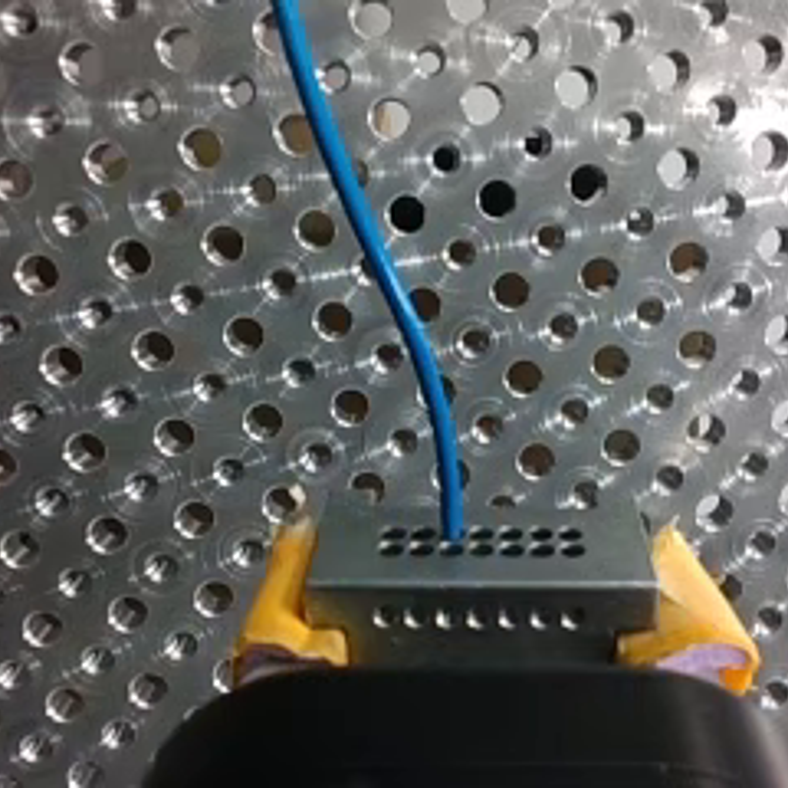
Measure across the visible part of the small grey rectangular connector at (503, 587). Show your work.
Physical size: about 4.3 cm
Edges: (310, 580), (654, 593)
Apparent size = sqrt((654 - 310)^2 + (593 - 580)^2) = 344 px
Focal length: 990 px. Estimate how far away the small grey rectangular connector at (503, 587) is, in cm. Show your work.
Depth = focal length * physical size / apparent size = 990 * 4.3 / 344 = 12.4 cm
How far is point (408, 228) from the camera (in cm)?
22.0
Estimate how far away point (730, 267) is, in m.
0.222
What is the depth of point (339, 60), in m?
0.207
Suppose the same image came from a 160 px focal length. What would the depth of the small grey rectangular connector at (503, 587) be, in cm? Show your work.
Depth = focal length * physical size / apparent size = 160 * 4.3 / 344 = 2.0 cm
